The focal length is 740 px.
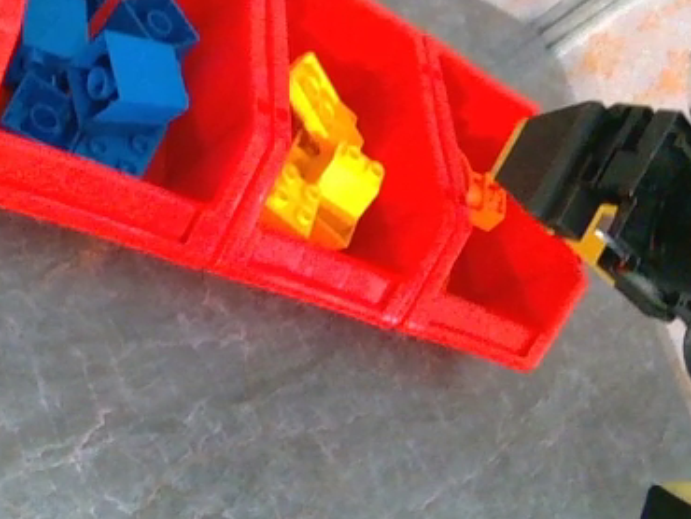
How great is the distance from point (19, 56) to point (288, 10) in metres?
0.163

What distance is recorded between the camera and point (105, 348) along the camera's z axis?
0.307 metres

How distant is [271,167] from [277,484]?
0.481ft

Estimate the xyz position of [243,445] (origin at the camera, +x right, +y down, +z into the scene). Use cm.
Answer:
(-4.7, 8.6, 33.7)

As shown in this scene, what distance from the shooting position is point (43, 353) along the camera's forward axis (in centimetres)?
28.7

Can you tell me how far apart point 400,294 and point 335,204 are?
0.191 feet

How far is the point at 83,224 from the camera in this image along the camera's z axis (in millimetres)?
291

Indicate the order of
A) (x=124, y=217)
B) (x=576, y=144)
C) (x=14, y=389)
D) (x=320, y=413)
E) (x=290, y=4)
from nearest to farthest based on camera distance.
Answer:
(x=14, y=389) → (x=124, y=217) → (x=576, y=144) → (x=320, y=413) → (x=290, y=4)

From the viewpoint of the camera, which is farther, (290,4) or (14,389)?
(290,4)

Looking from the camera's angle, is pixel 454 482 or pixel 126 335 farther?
pixel 454 482

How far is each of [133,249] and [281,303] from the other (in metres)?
0.088

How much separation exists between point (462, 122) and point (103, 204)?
293 millimetres

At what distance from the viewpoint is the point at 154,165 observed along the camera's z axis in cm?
35.9

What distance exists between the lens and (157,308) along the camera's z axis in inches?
13.14

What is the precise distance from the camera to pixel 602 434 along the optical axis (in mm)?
562

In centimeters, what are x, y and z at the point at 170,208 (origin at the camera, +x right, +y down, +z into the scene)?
(-7.5, -2.2, 30.8)

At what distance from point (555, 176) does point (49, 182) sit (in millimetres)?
220

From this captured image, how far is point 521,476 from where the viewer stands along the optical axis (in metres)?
0.472

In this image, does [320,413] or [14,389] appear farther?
[320,413]

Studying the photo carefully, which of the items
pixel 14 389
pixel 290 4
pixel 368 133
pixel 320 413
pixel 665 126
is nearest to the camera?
pixel 14 389

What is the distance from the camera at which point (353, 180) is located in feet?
1.276

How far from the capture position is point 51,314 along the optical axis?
0.296m

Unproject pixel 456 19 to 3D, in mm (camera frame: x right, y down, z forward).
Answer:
(102, -225, 699)
